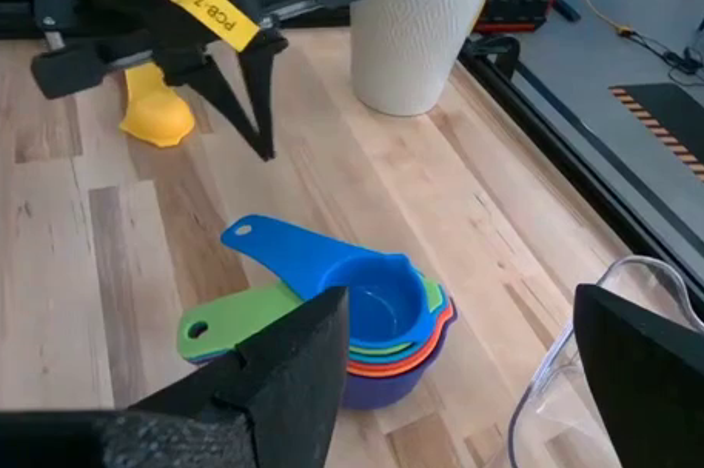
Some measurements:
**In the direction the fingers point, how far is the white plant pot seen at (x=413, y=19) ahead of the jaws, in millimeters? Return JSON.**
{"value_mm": 365}

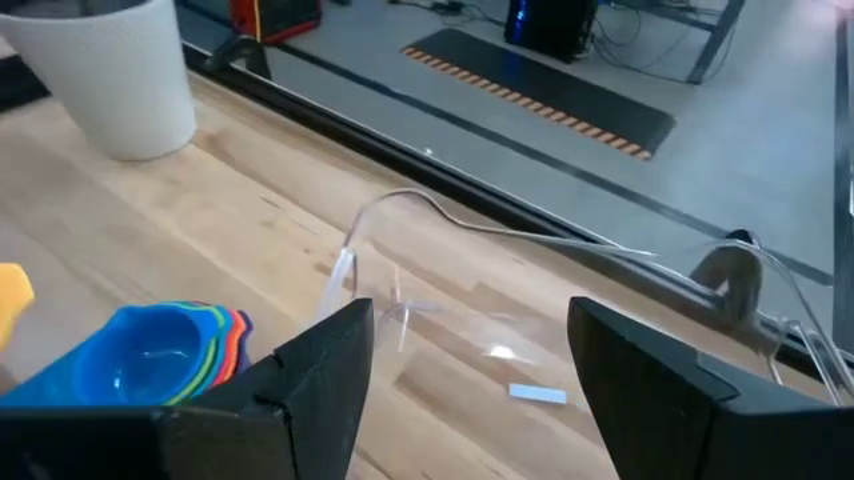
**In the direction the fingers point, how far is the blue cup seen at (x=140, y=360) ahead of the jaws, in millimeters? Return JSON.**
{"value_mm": 106}

